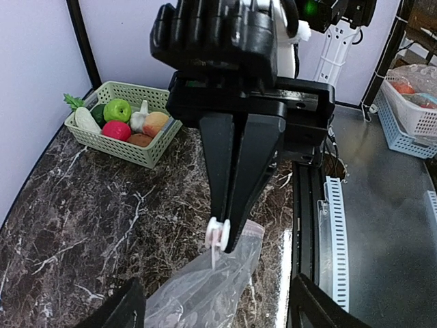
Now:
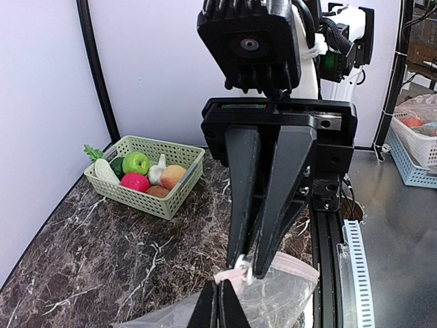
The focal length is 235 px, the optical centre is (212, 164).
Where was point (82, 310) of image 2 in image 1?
[70, 266]
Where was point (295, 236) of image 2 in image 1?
[277, 188]
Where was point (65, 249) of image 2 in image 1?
[49, 204]
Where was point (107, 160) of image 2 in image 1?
[88, 107]
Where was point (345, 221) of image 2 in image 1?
[327, 177]
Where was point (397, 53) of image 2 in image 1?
[397, 18]
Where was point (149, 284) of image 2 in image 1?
[132, 236]
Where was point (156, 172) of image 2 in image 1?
[137, 119]
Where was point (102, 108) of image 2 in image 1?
[82, 53]
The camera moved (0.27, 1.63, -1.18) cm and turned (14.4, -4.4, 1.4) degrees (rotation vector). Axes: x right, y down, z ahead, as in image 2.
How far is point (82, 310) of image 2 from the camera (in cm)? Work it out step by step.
In image 1: (70, 266)
Lens distortion: too large to triangulate
Estimated depth ≈ 36.1 cm
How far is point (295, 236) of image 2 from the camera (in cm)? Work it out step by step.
In image 1: (277, 188)
Lens distortion: too large to triangulate
Estimated depth ≈ 48.5 cm
